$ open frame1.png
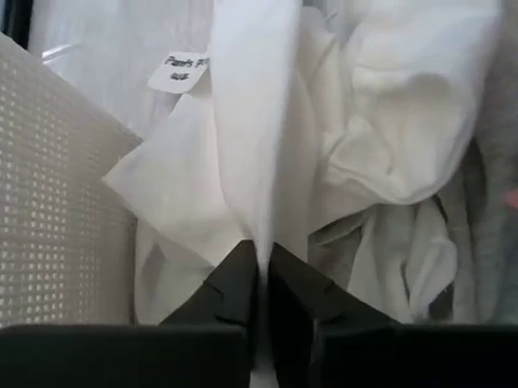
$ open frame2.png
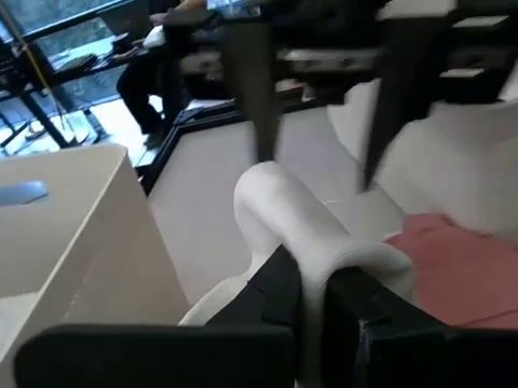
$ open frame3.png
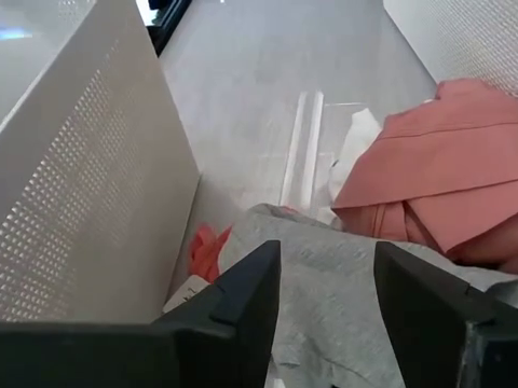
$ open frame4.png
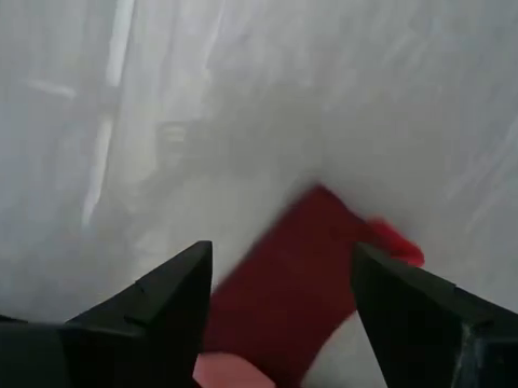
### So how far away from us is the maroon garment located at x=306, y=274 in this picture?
About 199 millimeters

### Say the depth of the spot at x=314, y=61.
About 176 millimeters

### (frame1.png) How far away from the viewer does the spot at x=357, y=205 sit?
About 131 millimeters

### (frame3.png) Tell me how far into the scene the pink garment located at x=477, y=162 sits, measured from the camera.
About 205 millimeters

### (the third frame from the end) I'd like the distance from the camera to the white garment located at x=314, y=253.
About 82 millimeters

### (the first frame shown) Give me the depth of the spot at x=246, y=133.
About 120 millimeters

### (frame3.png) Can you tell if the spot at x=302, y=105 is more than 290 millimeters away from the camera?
Yes

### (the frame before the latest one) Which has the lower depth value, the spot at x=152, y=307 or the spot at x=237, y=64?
The spot at x=152, y=307

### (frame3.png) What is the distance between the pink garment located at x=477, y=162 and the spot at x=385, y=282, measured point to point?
About 160 millimeters

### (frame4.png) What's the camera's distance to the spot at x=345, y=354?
About 219 millimeters

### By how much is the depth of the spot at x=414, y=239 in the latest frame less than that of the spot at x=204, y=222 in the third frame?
160 millimeters

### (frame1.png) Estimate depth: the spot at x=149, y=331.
About 34 millimeters

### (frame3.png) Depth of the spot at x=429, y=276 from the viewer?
About 75 millimeters

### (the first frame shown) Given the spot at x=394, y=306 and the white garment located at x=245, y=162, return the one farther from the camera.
The spot at x=394, y=306

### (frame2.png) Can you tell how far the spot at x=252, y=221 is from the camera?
About 111 millimeters

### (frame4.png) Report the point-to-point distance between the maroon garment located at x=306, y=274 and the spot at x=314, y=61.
About 114 millimeters

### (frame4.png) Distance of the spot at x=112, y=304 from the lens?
About 64 millimeters

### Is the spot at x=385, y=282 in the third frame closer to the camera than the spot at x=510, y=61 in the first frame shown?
Yes

